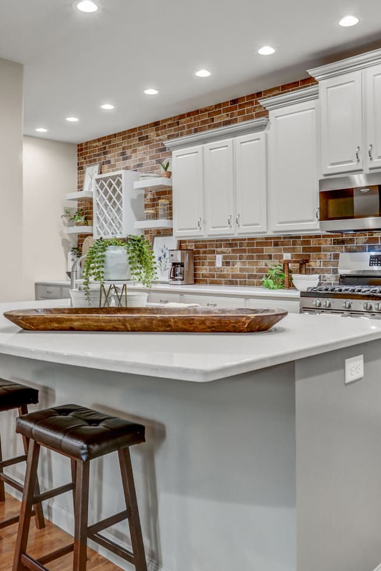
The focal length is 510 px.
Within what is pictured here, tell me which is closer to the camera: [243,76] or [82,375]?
[82,375]

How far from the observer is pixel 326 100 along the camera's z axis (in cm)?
370

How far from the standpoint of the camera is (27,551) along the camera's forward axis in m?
2.08

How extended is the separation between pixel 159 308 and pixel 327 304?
5.94 feet

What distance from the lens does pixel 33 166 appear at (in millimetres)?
6259

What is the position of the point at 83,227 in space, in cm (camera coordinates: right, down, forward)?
(-129, -71, 624)

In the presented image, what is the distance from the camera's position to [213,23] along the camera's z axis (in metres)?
3.33

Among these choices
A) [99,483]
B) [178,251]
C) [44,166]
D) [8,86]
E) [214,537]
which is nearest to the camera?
[214,537]

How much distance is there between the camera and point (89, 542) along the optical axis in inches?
82.3

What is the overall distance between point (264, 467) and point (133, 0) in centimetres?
277

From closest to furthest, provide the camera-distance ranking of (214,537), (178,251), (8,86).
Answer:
(214,537)
(8,86)
(178,251)

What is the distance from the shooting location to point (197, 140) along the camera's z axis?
483cm

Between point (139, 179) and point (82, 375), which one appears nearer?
point (82, 375)

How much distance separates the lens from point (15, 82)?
408 centimetres

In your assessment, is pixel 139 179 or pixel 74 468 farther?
pixel 139 179

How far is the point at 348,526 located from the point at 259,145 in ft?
11.0

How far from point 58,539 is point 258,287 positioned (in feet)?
9.75

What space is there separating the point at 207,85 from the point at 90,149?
2497 millimetres

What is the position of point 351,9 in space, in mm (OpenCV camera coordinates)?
(997, -1710, 3113)

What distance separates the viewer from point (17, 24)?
340 centimetres

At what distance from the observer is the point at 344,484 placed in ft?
5.19

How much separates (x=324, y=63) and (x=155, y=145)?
2.22 meters

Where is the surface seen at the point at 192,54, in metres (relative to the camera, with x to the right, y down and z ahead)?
(0.02, -1.73, 3.81)
